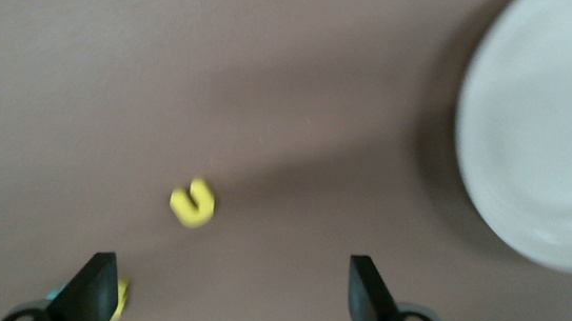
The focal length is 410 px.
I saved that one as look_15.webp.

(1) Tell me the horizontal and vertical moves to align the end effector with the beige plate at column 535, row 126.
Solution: 186 millimeters to the right, then 42 millimeters up
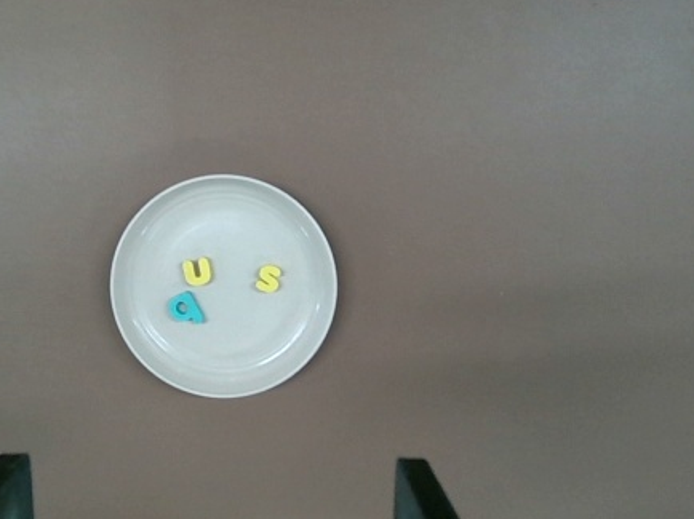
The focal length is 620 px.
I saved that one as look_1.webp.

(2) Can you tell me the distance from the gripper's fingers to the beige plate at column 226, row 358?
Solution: Roughly 407 millimeters
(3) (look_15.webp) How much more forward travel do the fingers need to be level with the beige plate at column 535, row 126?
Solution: Roughly 99 millimeters
